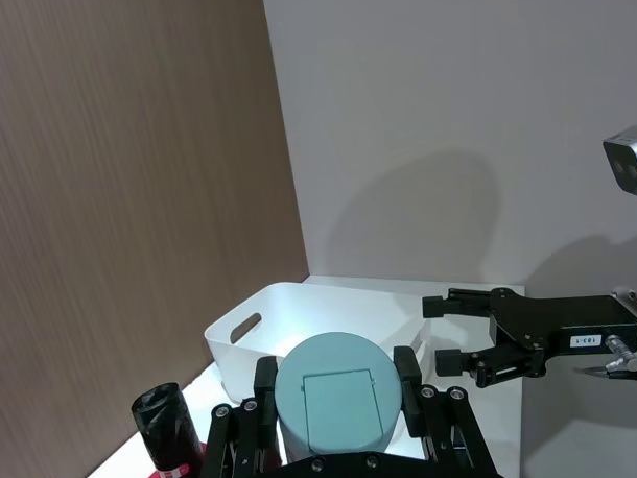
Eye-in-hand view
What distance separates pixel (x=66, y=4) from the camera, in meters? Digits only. 0.496
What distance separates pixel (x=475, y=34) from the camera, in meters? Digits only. 0.715
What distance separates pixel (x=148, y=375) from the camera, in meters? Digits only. 0.617
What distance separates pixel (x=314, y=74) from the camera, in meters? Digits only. 0.860
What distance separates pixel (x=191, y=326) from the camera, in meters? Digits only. 0.693
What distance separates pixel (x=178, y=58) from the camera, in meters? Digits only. 0.654
